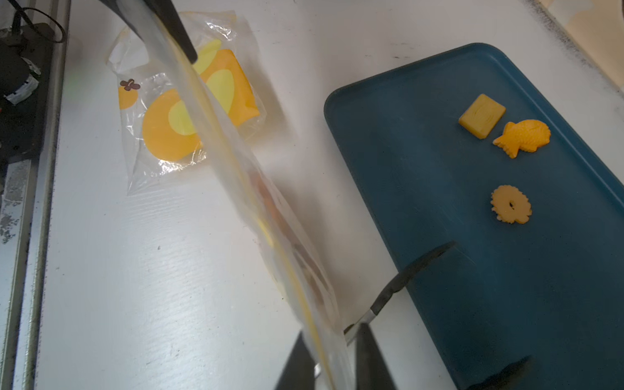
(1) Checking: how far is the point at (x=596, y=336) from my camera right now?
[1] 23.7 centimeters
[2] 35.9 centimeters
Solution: 1
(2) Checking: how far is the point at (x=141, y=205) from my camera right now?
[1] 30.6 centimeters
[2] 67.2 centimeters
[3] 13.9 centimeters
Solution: 1
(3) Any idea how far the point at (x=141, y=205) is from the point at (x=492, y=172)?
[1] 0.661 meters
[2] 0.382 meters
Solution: 2
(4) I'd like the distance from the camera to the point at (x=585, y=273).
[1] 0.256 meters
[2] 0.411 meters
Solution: 1
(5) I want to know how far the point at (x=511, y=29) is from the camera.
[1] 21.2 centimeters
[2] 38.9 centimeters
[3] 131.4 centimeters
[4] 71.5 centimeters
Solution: 2
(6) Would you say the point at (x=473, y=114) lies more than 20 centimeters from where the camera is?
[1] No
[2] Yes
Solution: 2
